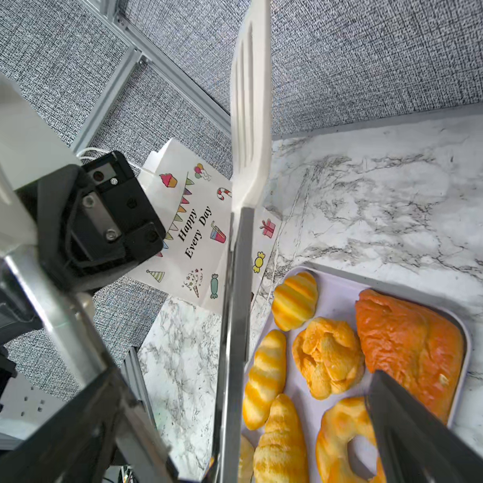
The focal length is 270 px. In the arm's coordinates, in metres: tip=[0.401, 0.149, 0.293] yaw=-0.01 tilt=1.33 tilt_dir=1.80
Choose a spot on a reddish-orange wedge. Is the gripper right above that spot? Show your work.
Reddish-orange wedge: at (411, 347)
Going straight down, the gripper lands at: (460, 457)
Offset right in the image ≈ 0.006 m (measured in the arm's xy plane; from this camera angle, the point appears left of the landing spot)
Offset up in the image ≈ 0.077 m
Image right, in the arm's axes = (cos(yaw), sin(yaw)) = (cos(-0.01), sin(-0.01)) = (1.000, -0.010)
Image up, in the arm's axes = (-sin(yaw), cos(yaw)) = (0.010, 1.000)
Move = offset right × image right + offset up × image up = 0.006 × (1.000, -0.010) + 0.077 × (0.010, 1.000) = (0.007, 0.077) m
Target = tip + move = (0.401, 0.149) + (0.007, 0.077) = (0.408, 0.226) m
Distance to move = √(0.007² + 0.077²) = 0.077 m
Lined up (within 0.02 m)? 0.077 ≥ 0.02, so no
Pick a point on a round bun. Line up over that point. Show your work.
Round bun: at (329, 356)
Going straight down, the gripper lands at: (460, 457)
Offset right in the image ≈ -0.079 m
Offset up in the image ≈ 0.091 m
Image right, in the arm's axes = (cos(yaw), sin(yaw)) = (cos(-0.01), sin(-0.01)) = (1.000, -0.010)
Image up, in the arm's axes = (-sin(yaw), cos(yaw)) = (0.010, 1.000)
Move = offset right × image right + offset up × image up = -0.079 × (1.000, -0.010) + 0.091 × (0.010, 1.000) = (-0.078, 0.092) m
Target = tip + move = (0.401, 0.149) + (-0.078, 0.092) = (0.323, 0.241) m
Distance to move = √((-0.078)² + 0.092²) = 0.121 m
Already lined up (within 0.02 m)? 0.121 ≥ 0.02, so no
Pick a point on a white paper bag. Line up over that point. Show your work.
White paper bag: at (193, 233)
Going straight down, the gripper lands at: (460, 457)
Offset right in the image ≈ -0.210 m
Offset up in the image ≈ 0.279 m
Image right, in the arm's axes = (cos(yaw), sin(yaw)) = (cos(-0.01), sin(-0.01)) = (1.000, -0.010)
Image up, in the arm's axes = (-sin(yaw), cos(yaw)) = (0.010, 1.000)
Move = offset right × image right + offset up × image up = -0.210 × (1.000, -0.010) + 0.279 × (0.010, 1.000) = (-0.207, 0.281) m
Target = tip + move = (0.401, 0.149) + (-0.207, 0.281) = (0.194, 0.430) m
Distance to move = √((-0.207)² + 0.281²) = 0.349 m
Already lined up (within 0.02 m)? 0.349 ≥ 0.02, so no
